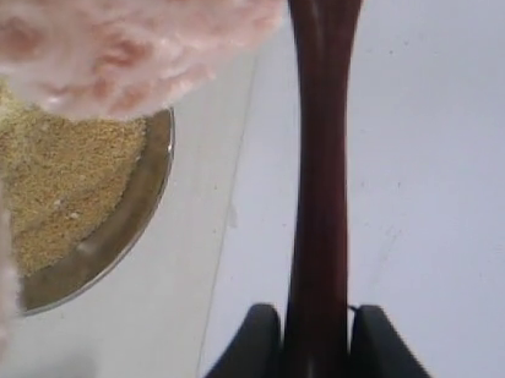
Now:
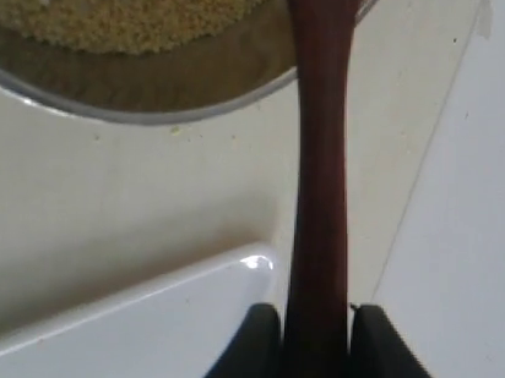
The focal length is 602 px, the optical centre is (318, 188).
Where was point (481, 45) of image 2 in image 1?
[233, 233]
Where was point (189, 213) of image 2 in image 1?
[31, 374]
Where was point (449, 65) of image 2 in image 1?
[214, 247]
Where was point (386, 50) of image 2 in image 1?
[165, 246]
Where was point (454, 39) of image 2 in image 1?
[214, 231]
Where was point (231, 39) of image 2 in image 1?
[62, 266]
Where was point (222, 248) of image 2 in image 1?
out of view
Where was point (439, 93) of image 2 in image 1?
[211, 266]
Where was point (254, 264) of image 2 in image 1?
out of view
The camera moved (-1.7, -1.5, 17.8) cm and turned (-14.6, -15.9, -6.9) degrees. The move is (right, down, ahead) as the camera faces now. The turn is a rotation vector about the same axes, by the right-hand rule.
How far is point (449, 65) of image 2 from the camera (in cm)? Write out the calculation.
In image 1: (214, 247)
Lens distortion: small
Corrected for the turn = (214, 247) rotated by (14.6, 15.9, 6.9) degrees = (386, 89)
Parallax in x = 386 - 449 = -63 px
Pixels from centre = 386 - 318 = 68 px
Depth = (focal length × move right - pixels from centre × move ahead) / parallax = (602 × (-1.7) - 68 × 17.8) / (-63) = (-1023.4 - 1210.4) / (-63) = -2233.8 / (-63) = 35.5 cm
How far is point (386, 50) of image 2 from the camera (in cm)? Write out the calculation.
In image 1: (165, 246)
Lens distortion: small
Corrected for the turn = (165, 246) rotated by (14.6, 15.9, 6.9) degrees = (339, 83)
Parallax in x = 339 - 386 = -47 px
Pixels from centre = 339 - 318 = 21 px
Depth = (focal length × move right - pixels from centre × move ahead) / parallax = (602 × (-1.7) - 21 × 17.8) / (-47) = (-1023.4 - 373.8) / (-47) = -1397.2 / (-47) = 29.7 cm
